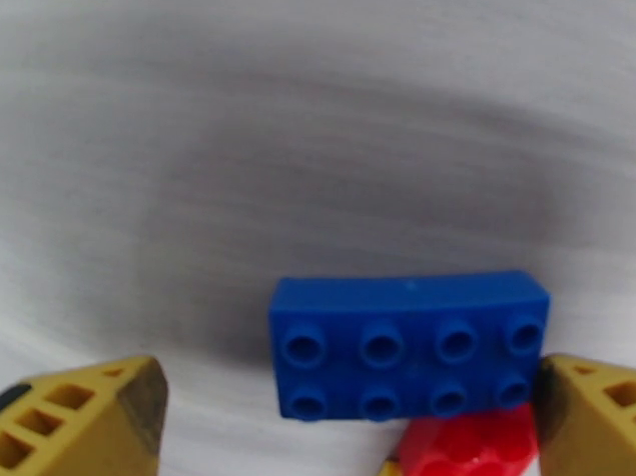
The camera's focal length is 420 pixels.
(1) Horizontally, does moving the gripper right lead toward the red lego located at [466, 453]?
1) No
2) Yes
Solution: 2)
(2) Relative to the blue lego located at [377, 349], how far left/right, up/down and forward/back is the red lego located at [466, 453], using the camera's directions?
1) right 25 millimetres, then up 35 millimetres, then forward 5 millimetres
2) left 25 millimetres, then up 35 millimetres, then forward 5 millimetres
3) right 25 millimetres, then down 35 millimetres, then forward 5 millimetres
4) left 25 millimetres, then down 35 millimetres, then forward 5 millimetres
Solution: 3)
